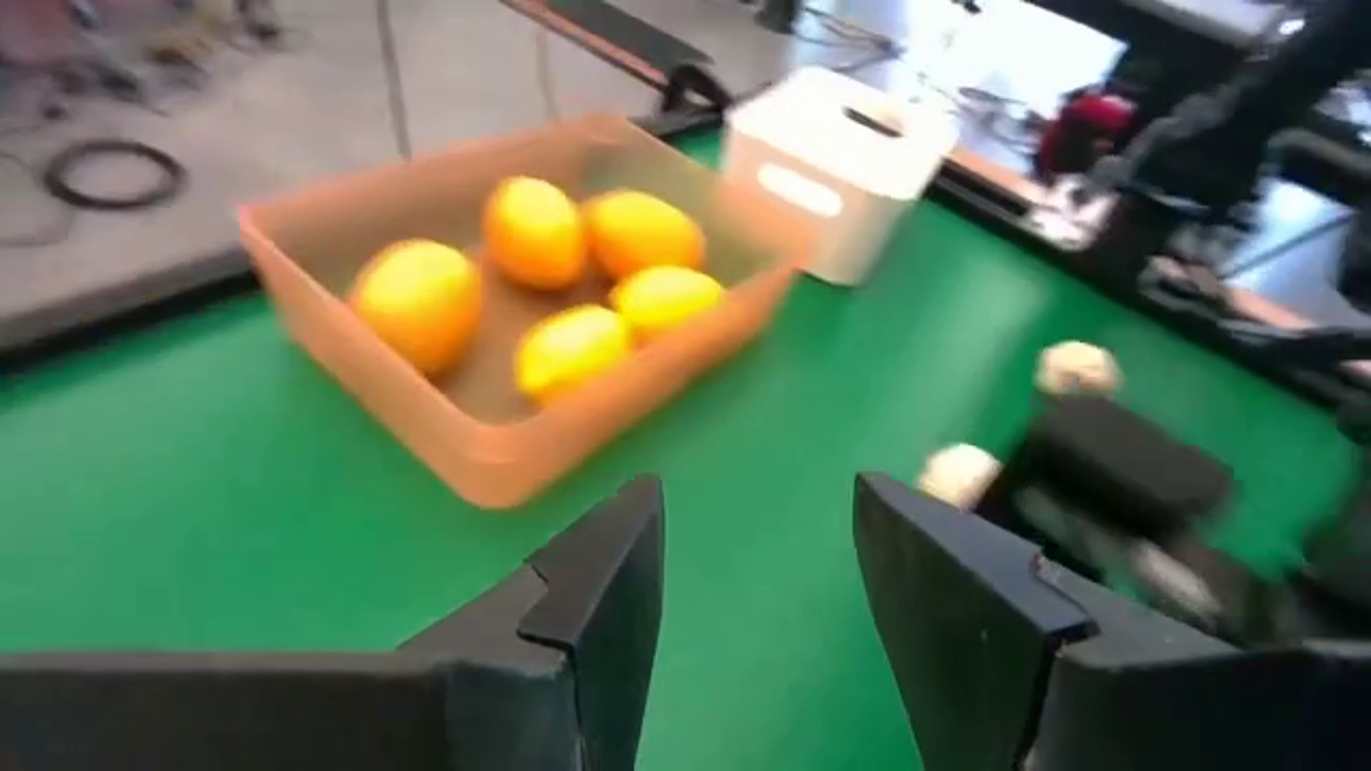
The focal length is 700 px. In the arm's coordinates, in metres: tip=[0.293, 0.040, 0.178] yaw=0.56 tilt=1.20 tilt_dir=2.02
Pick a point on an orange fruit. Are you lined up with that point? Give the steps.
Orange fruit: pixel (645, 234)
Spot straight below the gripper: below the image
Error right in the image ≈ -0.003 m
Error up in the image ≈ 0.303 m
Image right, in the arm's axes = (cos(yaw), sin(yaw)) = (cos(0.56), sin(0.56)) = (0.847, 0.531)
Image up, in the arm's axes = (-sin(yaw), cos(yaw)) = (-0.531, 0.847)
Move = error right · image right + error up · image up = -0.003 · (0.847, 0.531) + 0.303 · (-0.531, 0.847) = (-0.163, 0.255) m
Goal = tip + move = (0.293, 0.040) + (-0.163, 0.255) = (0.130, 0.295) m
Distance to move = √((-0.163)² + 0.255²) = 0.303 m
Lined up (within 0.02 m)? 0.303 ≥ 0.02, so no
